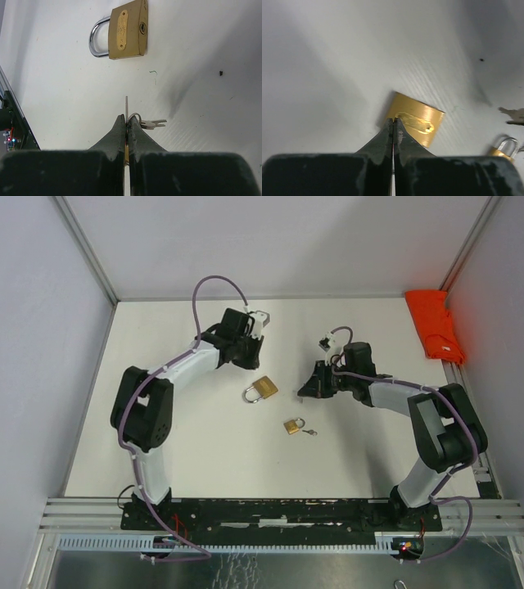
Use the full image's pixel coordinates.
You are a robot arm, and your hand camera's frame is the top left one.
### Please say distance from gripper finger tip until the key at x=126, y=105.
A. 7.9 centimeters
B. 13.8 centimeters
A. 7.9 centimeters

